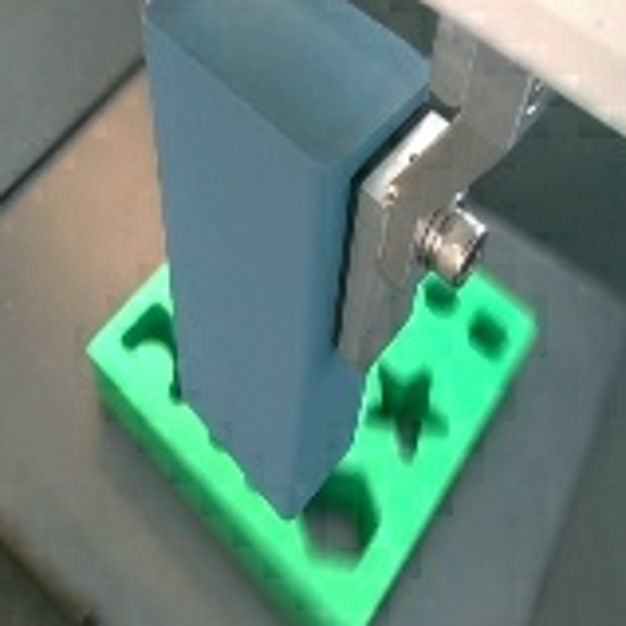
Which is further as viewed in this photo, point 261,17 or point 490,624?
point 490,624

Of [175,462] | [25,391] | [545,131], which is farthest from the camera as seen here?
[545,131]

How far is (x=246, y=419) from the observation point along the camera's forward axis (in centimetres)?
17.8

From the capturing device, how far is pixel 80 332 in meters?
0.48

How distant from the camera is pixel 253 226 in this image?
0.13m

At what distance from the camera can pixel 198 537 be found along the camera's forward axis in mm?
412

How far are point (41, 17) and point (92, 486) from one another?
348 millimetres

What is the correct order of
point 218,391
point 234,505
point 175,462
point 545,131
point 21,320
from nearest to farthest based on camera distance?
point 218,391 → point 234,505 → point 175,462 → point 21,320 → point 545,131

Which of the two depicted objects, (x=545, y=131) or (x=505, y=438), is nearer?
(x=505, y=438)

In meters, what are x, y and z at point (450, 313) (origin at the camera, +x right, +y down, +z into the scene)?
(0.103, 0.001, 0.476)

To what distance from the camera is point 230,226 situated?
13.6 centimetres

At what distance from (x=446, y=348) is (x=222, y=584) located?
198 millimetres

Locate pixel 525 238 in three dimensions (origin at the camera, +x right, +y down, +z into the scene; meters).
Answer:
(0.186, -0.049, 0.565)

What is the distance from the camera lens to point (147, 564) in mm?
399

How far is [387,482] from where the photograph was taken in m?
0.39

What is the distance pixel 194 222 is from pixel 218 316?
0.02 metres

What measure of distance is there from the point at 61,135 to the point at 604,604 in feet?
1.72

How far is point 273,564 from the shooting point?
0.37m

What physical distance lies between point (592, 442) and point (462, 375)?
12.3 centimetres

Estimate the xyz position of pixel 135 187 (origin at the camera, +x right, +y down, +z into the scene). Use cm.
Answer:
(-16.2, -8.6, 55.4)

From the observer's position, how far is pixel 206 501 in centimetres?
39.6

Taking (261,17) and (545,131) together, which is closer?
(261,17)

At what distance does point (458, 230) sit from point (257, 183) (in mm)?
38
